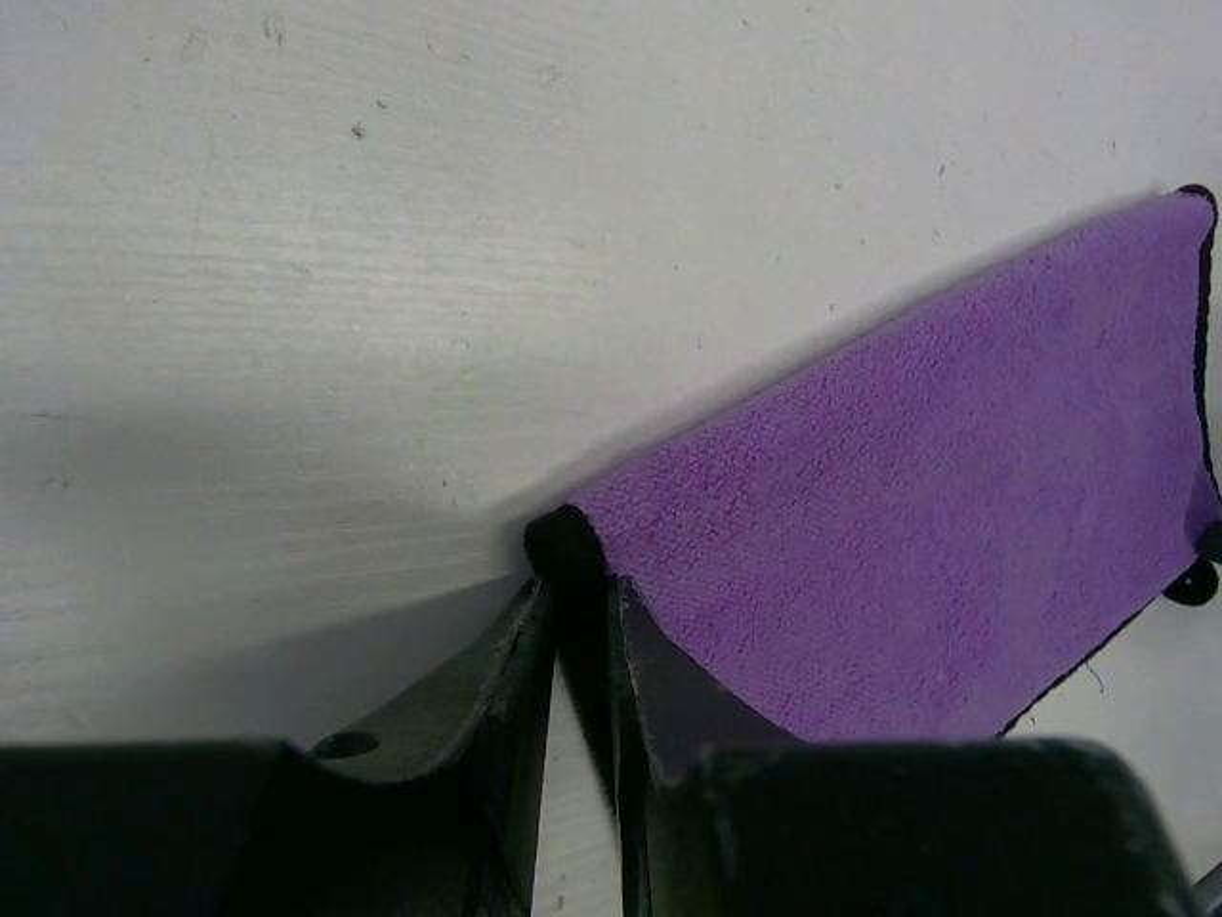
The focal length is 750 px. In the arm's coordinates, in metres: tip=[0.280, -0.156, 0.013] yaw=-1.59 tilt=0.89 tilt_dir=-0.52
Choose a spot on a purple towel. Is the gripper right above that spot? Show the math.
Purple towel: at (905, 535)
Where the gripper would land: (581, 587)
Gap right in the picture ≈ 0.105 m
Gap up in the picture ≈ 0.000 m
Picture right, in the arm's axes = (cos(yaw), sin(yaw)) = (cos(-1.59), sin(-1.59)) = (-0.019, -1.000)
Picture up, in the arm's axes = (-sin(yaw), cos(yaw)) = (1.000, -0.019)
Move = gap right * picture right + gap up * picture up = 0.105 * (-0.019, -1.000) + 0.000 * (1.000, -0.019) = (-0.002, -0.105) m
Goal = tip + move = (0.280, -0.156) + (-0.002, -0.105) = (0.278, -0.261) m
Length of the move = sqrt((-0.002)^2 + (-0.105)^2) = 0.105 m
Lined up (within 0.02 m)? 0.105 >= 0.02, so no
